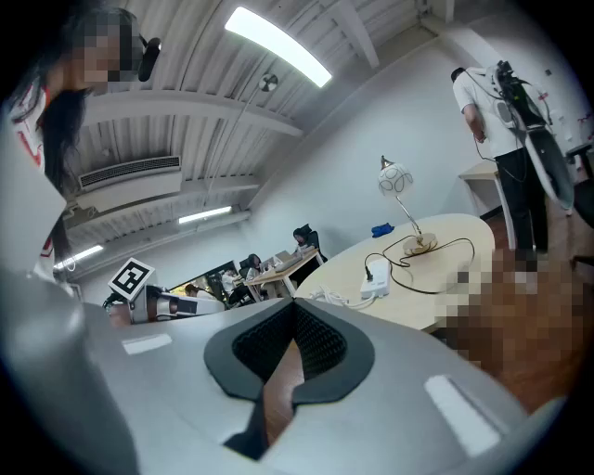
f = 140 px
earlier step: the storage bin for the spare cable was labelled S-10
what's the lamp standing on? the pale wooden table
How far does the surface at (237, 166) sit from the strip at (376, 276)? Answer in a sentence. The distance is about 2.79 m.
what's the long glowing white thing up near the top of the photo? a ceiling light
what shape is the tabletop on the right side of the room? it has a rounded, oval-like shape.
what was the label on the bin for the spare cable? S-10
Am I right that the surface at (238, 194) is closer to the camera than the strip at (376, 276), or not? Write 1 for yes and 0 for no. 0
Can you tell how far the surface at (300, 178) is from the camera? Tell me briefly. Estimated at 2.38 m.
